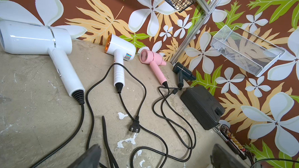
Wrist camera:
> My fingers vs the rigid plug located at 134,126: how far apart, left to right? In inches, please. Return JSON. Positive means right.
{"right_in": -2.3}
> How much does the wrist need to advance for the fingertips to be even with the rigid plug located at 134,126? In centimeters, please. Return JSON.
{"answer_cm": 15.5}
